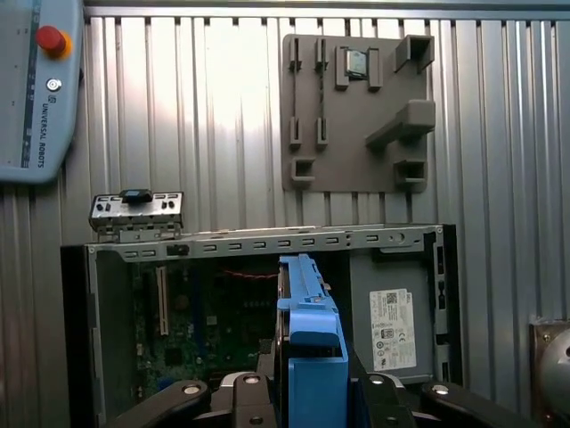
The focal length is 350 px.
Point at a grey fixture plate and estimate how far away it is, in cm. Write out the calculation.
Pixel: (356, 117)
Edges: (356, 191), (358, 37)
Span in pixels = sqrt((358 - 356)**2 + (191 - 37)**2) = 154 px
Real span ~ 21.7 cm
Distance = focal length * real span / span in pixels = 350 * 21.7 / 154 = 49.3 cm
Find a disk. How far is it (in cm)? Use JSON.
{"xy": [312, 349], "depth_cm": 11.7}
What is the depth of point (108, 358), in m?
0.33
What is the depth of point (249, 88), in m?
0.49
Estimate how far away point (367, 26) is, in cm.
50.5
